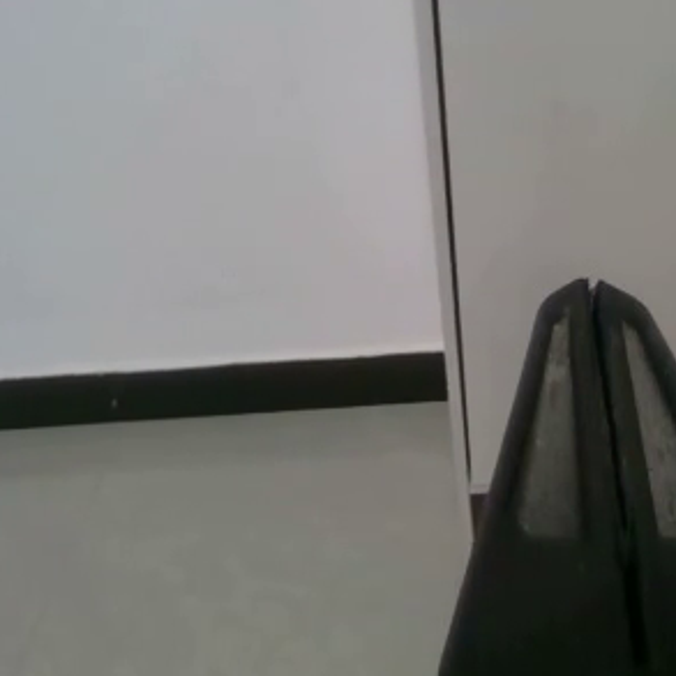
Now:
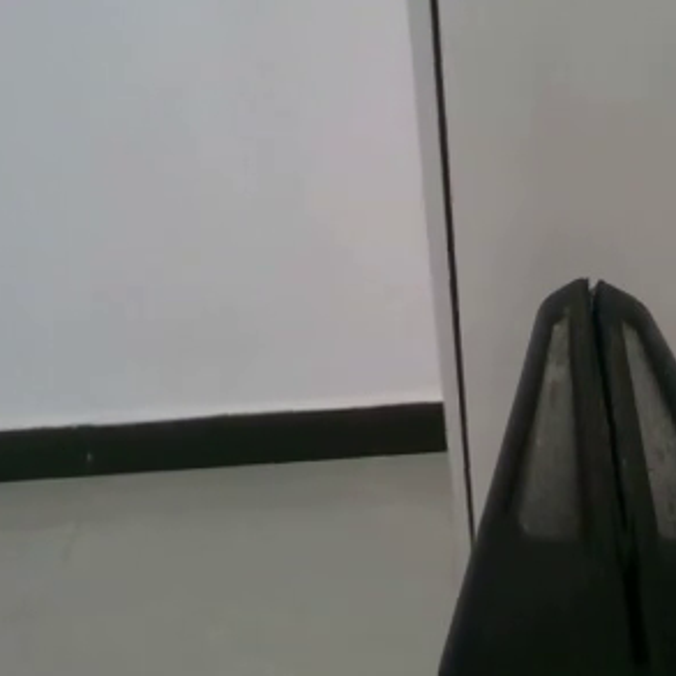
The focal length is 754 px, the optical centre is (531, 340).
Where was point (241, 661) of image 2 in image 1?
[258, 579]
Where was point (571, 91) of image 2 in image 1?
[543, 30]
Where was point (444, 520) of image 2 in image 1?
[446, 466]
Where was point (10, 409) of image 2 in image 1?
[43, 357]
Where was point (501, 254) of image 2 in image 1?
[488, 175]
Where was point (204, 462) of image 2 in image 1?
[220, 408]
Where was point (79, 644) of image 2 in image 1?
[110, 566]
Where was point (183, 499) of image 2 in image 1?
[201, 441]
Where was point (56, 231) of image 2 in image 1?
[89, 187]
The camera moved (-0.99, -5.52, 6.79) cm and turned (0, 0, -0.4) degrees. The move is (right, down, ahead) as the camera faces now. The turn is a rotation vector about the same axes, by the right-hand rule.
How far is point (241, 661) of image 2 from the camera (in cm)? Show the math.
Same point in image 1: (258, 579)
Lens distortion: small
With the camera's turn undone = (258, 579) rotated by (0, 0, 0.4) degrees = (256, 577)
Parallax in y = 577 − 661 = -84 px
Pixels from centre = 577 − 340 = 237 px
Depth = (focal length × move down − pixels from centre × move ahead) ÷ parallax = (754 × (-5.52) − 237 × 6.79) ÷ (-84) = (-4162.08 − 1609.23) ÷ (-84) = -5771.31 ÷ (-84) = 68.7 cm
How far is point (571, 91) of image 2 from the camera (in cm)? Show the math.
Same point in image 1: (543, 30)
Lens distortion: small
With the camera's turn undone = (543, 30) rotated by (0, 0, 0.4) degrees = (545, 30)
Parallax in y = 30 − 91 = -61 px
Pixels from centre = 30 − 340 = -310 px
Depth = (focal length × move down − pixels from centre × move ahead) ÷ parallax = (754 × (-5.52) − (-310) × 6.79) ÷ (-61) = (-4162.08 − (-2104.9)) ÷ (-61) = -2057.18 ÷ (-61) = 33.7 cm
